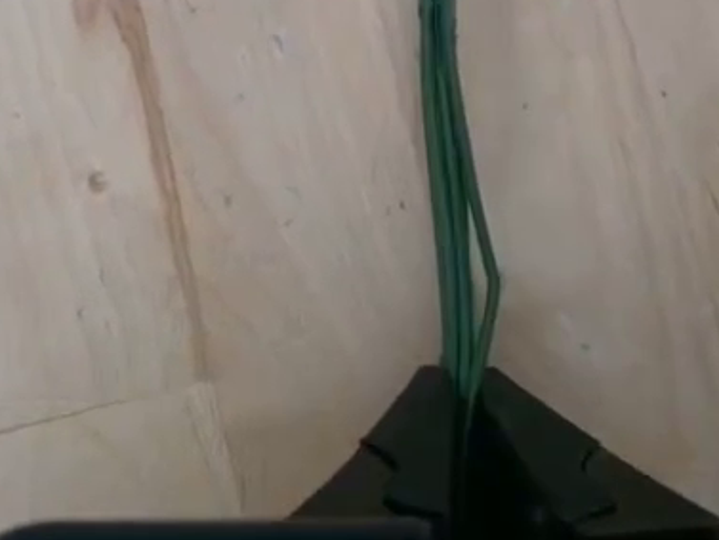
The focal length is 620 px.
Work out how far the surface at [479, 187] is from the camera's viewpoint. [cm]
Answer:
Roughly 10.7 cm.
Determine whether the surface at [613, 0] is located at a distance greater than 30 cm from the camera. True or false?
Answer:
false
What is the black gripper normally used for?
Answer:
It is used for grasping and holding objects.
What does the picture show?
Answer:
A bundle of thin green strands lies between the black jaws of a gripper, over a pale wooden surface.
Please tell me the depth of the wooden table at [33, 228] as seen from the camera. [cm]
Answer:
The wooden table at [33, 228] sits about 11.3 cm away.
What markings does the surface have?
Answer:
It has a brownish grain streak, fine lines and small dark specks.
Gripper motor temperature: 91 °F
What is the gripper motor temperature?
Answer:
91 °F
